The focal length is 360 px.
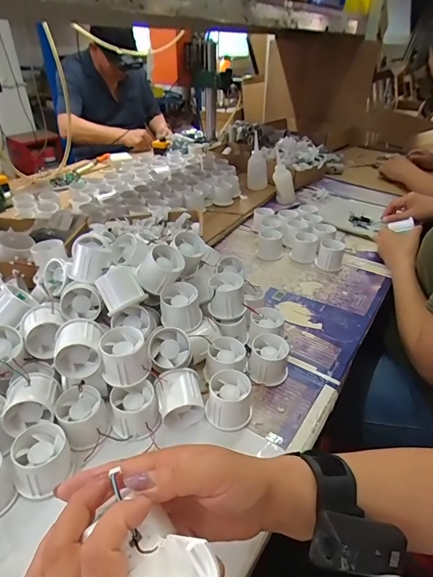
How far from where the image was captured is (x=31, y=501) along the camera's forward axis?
14.42 inches

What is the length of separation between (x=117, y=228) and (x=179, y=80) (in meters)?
1.000

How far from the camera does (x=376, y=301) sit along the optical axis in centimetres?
64.9

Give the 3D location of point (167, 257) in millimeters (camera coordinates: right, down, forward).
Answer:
(-70, -44, 509)

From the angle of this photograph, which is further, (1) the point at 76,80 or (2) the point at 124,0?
(1) the point at 76,80

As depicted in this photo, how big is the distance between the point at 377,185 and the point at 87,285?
3.488 feet

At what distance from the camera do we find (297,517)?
26.9 cm

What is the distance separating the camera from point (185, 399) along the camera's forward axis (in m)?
0.410

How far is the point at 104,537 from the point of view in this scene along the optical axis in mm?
190

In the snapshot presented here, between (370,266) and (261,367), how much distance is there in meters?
0.419

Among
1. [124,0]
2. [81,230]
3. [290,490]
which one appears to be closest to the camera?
[290,490]

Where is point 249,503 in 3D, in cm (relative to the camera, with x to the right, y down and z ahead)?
(2.2, 14.7, 24.5)

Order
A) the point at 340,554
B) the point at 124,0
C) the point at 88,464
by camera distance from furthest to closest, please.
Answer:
the point at 124,0 → the point at 88,464 → the point at 340,554

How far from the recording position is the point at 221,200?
1003mm

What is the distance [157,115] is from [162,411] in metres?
1.832

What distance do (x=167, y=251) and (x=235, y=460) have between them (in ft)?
1.049

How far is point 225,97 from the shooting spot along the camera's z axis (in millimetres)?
1455

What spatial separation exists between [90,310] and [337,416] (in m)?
0.486

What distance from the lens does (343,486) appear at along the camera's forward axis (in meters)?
0.276

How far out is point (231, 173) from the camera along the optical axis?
109.5 centimetres

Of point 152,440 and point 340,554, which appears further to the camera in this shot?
point 152,440

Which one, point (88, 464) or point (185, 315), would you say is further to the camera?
point (185, 315)

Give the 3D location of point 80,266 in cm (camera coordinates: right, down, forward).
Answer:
(-19.3, -3.2, 50.6)
